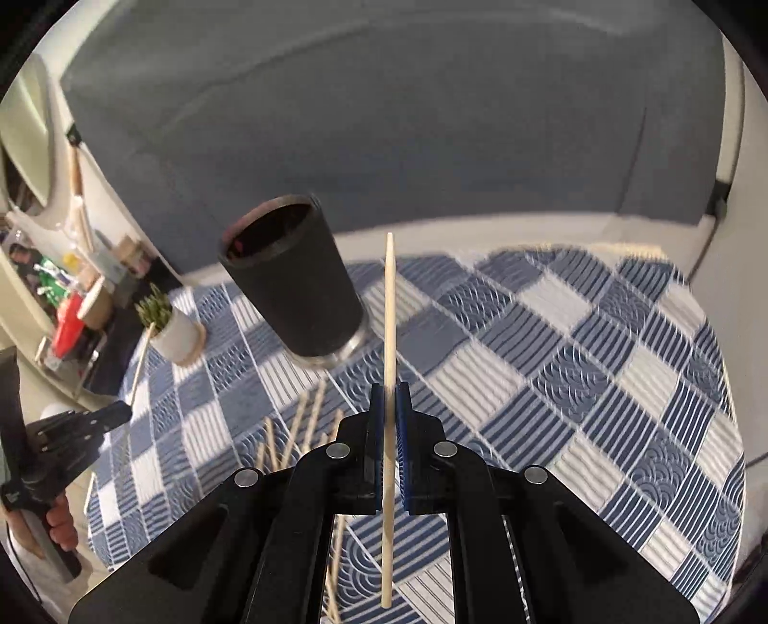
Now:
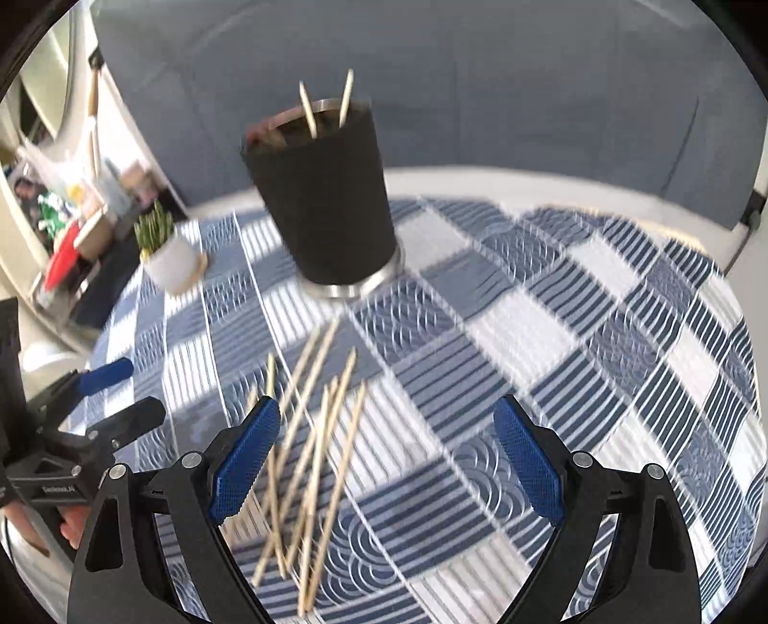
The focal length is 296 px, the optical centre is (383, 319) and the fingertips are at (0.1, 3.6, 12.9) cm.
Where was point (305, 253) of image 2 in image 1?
[287, 335]
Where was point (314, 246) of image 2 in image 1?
[293, 330]
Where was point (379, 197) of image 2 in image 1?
[342, 281]
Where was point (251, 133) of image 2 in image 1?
[226, 238]
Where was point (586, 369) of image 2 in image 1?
[534, 403]
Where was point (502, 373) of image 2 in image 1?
[459, 416]
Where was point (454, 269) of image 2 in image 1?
[416, 328]
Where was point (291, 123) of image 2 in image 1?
[257, 225]
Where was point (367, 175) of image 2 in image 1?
[326, 272]
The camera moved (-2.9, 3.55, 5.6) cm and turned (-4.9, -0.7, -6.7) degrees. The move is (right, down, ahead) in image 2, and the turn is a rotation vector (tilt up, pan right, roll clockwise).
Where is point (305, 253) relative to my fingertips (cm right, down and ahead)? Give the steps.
Match in image 1: (287, 335)
Lens distortion: small
Without the rotation = (287, 335) rotated by (4.9, 0.7, 6.7) degrees = (291, 299)
Disparity in y = 299 − 253 = 46 px
Pixels from centre = 299 − 319 = -20 px
Depth = (focal length × move down − pixels from centre × move ahead) / disparity = (296 × 3.55 − (-20) × 5.6) / 46 = (1050.8 − (-112)) / 46 = 1162.8 / 46 = 25.3 cm
Right of the camera ≈ -6.9 cm
Down from the camera ≈ -5.9 cm
Offset = (right, down, depth) − fingertips = (-6.9, -5.9, 25.3) − (0.1, 3.6, 12.9) = (-7.0, -9.5, 12.4) cm
If I closed now, would that point be between the fingertips? no
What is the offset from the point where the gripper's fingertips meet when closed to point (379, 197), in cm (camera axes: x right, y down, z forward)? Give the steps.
Match in image 1: (342, 281)
Lens distortion: too large to triangulate
Estimated depth ≈ 23.1 cm
Right of the camera ≈ -0.3 cm
Down from the camera ≈ -10.2 cm
Offset = (right, down, depth) − fingertips = (-0.3, -10.2, 23.1) − (0.1, 3.6, 12.9) = (-0.4, -13.8, 10.2) cm
If I closed now, would that point be between the fingertips? no
